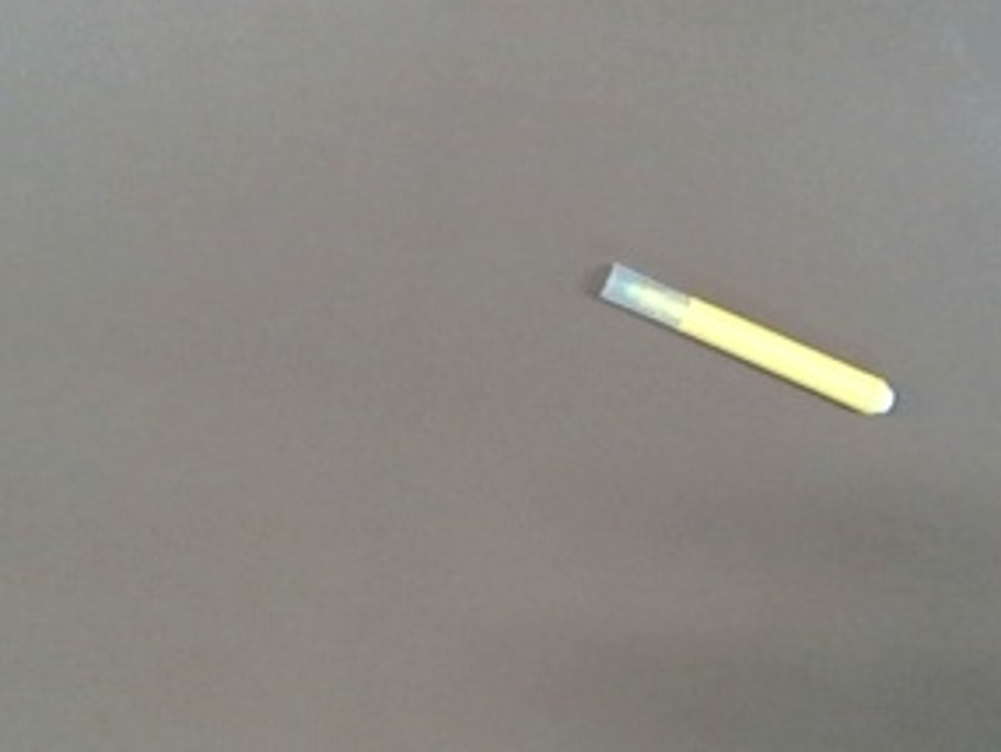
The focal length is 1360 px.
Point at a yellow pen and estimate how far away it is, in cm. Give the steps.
Pixel: (663, 306)
Opposite edges: (606, 278), (891, 405)
Size in pixels = √((891 − 606)² + (405 − 278)²) = 312 px
Physical size ≈ 13.5 cm
Depth = focal length × physical size / size in pixels = 1360 × 13.5 / 312 = 58.8 cm
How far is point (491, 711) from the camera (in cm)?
61.1
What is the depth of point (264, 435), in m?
0.588
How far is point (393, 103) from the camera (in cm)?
56.4
